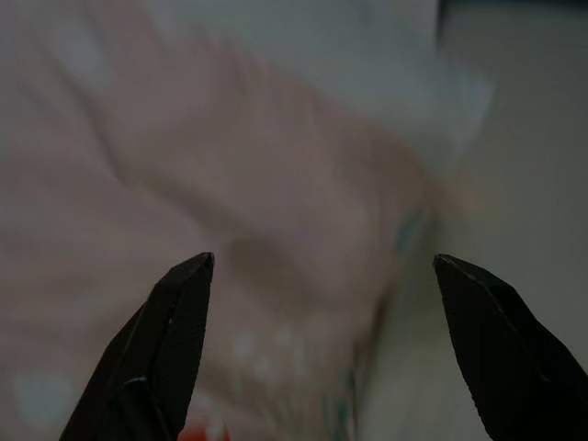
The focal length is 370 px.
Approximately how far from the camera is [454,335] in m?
0.103

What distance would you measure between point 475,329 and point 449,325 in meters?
0.017

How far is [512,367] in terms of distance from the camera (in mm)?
75

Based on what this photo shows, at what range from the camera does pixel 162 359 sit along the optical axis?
7.2 centimetres

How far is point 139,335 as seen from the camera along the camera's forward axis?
0.075m

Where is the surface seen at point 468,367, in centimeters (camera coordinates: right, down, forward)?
(4.4, 3.8, 9.3)

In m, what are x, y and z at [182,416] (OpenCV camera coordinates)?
(-0.025, 0.044, 0.081)

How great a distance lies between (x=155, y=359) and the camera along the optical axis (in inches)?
2.75

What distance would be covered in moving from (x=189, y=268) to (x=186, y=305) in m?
0.015

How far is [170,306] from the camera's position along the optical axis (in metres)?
0.080

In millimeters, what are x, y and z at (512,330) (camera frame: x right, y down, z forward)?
(45, 23, 76)

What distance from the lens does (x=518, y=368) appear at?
0.073 metres

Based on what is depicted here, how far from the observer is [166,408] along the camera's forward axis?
0.074 metres

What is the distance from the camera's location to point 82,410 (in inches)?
2.43
